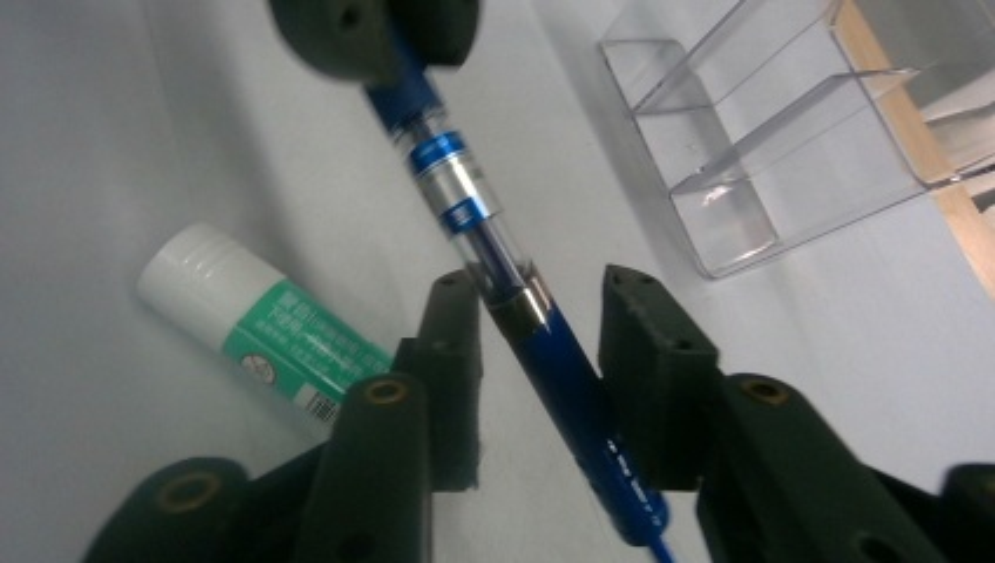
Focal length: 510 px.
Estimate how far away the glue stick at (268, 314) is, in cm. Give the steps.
Real size ~ 2.4 cm
Opposite edges: (236, 361), (291, 282)
Size in the image = sqrt((291 - 236)**2 + (361 - 282)**2) = 96 px
Depth = focal length * real size / size in the image = 510 * 2.4 / 96 = 12.8 cm
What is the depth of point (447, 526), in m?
0.149
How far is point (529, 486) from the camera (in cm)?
16.2
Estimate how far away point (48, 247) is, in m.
0.134
